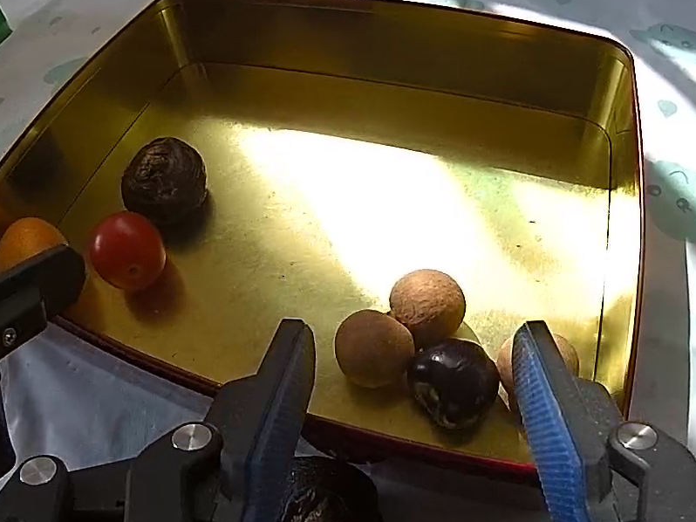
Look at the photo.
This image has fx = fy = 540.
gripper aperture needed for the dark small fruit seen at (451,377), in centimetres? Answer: The dark small fruit seen at (451,377) measures 2.5 cm across.
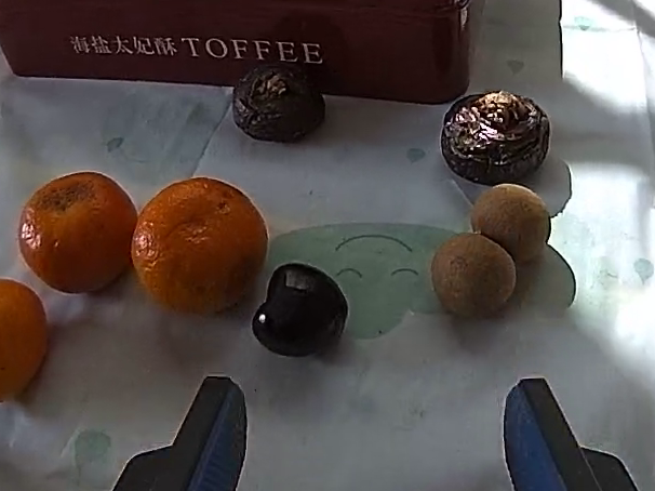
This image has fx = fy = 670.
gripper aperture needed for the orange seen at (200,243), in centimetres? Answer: The orange seen at (200,243) measures 4.0 cm across.
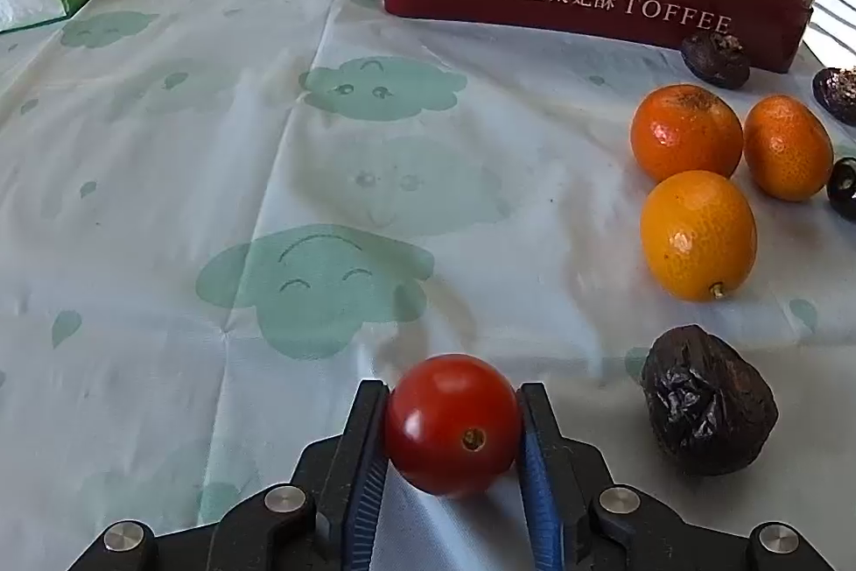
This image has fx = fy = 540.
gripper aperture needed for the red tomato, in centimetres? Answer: The red tomato measures 2.7 cm across.
